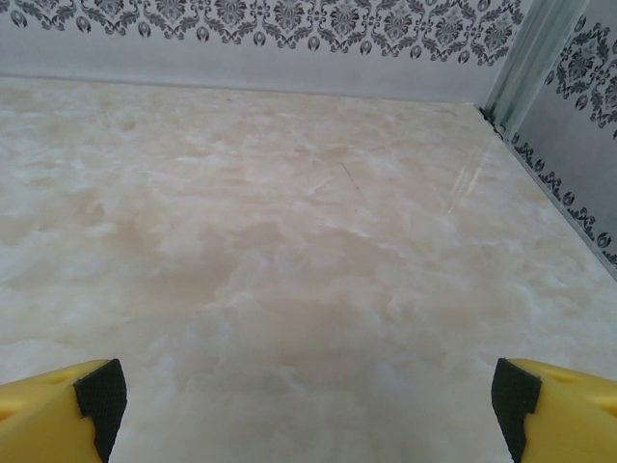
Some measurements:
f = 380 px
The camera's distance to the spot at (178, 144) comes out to 32.7 centimeters.
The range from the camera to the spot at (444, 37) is 42.6 centimeters.
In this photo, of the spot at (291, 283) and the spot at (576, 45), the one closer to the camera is the spot at (291, 283).
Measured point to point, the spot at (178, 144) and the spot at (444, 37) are 32.0 centimeters apart.
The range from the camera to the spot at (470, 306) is 23.9 centimeters.
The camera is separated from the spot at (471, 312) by 23.6 centimeters.
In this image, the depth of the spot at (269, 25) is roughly 40.0 centimeters.
